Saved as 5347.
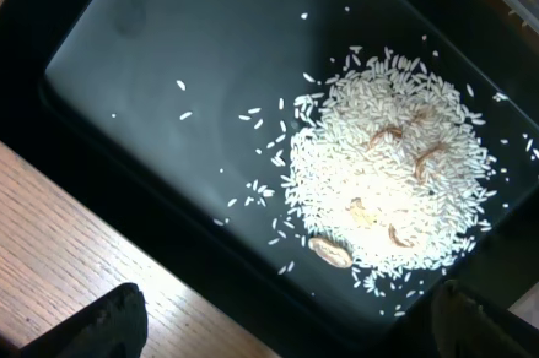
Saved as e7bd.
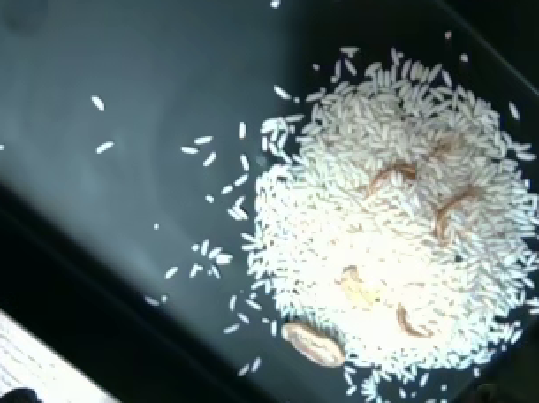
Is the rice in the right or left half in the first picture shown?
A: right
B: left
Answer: A
